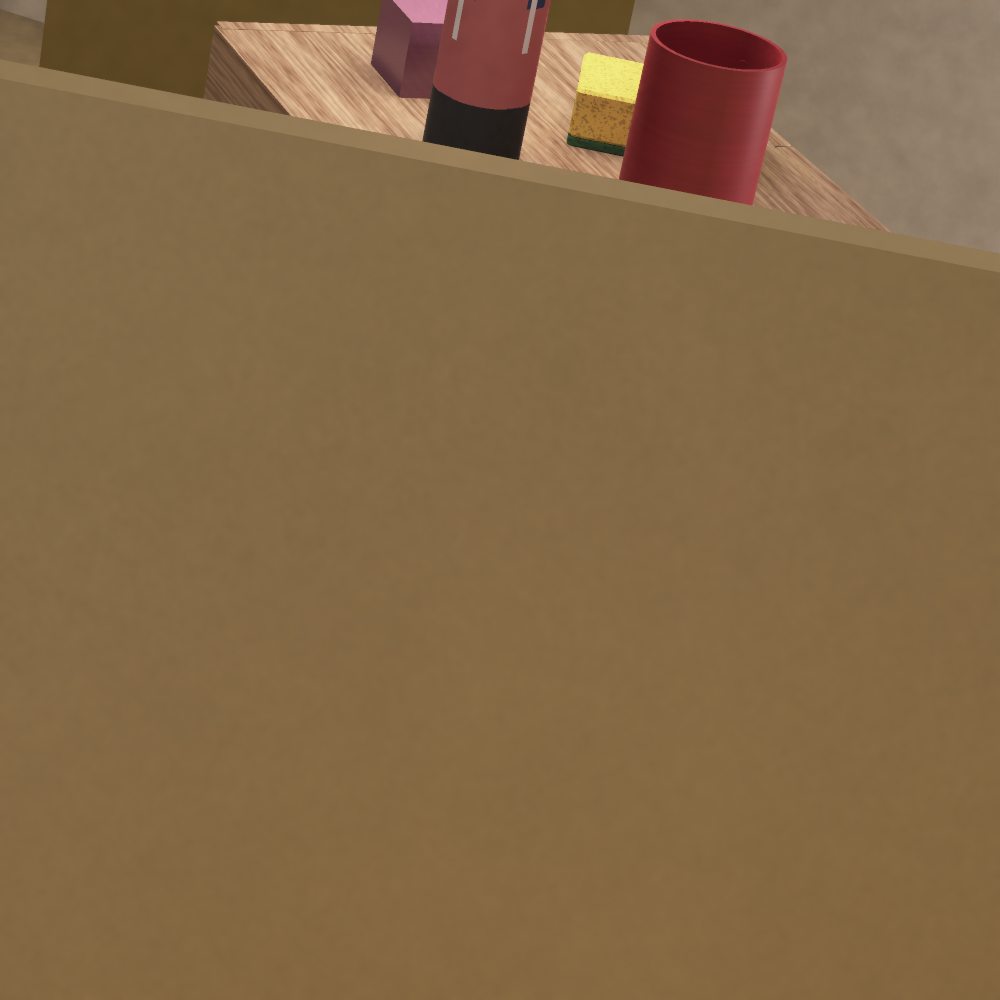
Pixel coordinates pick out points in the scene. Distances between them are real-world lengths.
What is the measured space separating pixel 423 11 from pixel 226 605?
74.4cm

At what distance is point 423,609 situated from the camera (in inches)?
49.68

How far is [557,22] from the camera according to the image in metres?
3.510

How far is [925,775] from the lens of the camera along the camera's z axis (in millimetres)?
1284

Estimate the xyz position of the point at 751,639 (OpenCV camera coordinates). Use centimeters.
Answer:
(10.4, 5.7, 125.9)

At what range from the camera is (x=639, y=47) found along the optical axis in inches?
82.35

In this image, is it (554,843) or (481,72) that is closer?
(554,843)

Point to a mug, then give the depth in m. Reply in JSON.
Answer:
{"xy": [704, 110], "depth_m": 1.757}

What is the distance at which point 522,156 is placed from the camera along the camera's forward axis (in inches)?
73.62

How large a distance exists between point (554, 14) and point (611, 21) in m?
0.066

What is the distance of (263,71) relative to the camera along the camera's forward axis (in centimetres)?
191.8

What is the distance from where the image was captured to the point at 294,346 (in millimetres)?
1211

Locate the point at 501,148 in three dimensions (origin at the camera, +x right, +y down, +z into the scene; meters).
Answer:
(0.001, -0.211, 1.834)

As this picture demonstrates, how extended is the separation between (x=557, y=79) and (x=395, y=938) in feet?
2.685

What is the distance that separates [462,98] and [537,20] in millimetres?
64

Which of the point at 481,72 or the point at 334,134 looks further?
the point at 481,72

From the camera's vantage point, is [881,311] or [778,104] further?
[778,104]

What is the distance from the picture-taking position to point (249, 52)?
6.375ft
